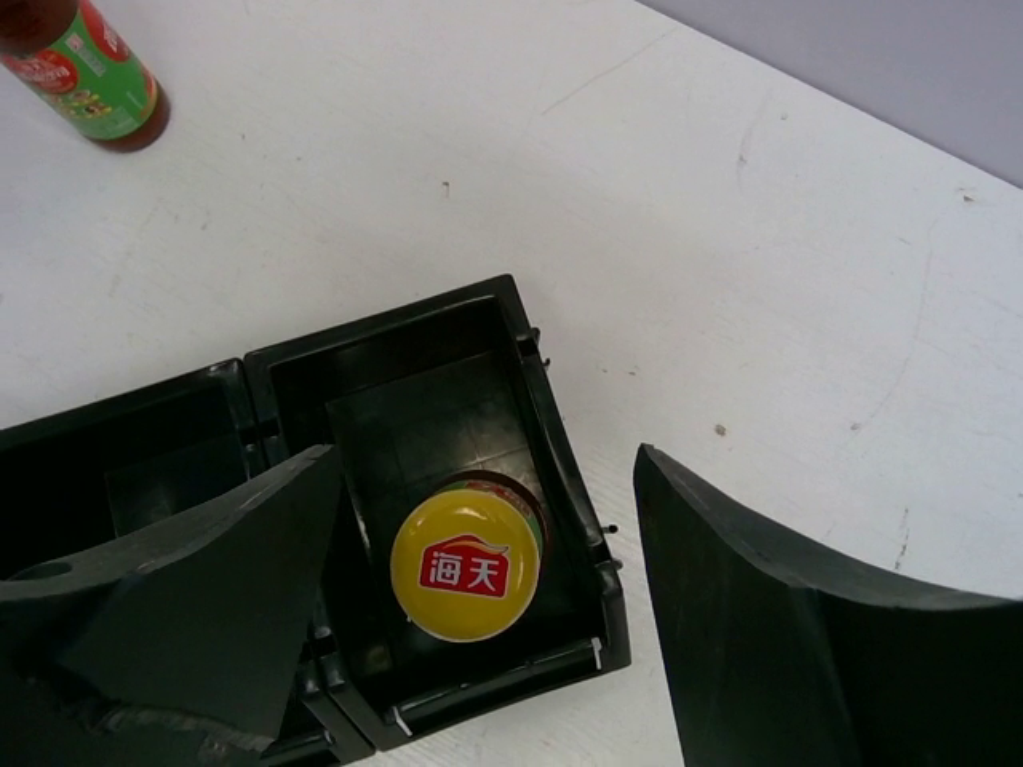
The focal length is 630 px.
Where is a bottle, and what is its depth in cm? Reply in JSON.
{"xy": [58, 43], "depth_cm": 29.2}
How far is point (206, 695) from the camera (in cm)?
8.4
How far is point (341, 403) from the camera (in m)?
0.336
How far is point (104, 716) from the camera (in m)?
0.065
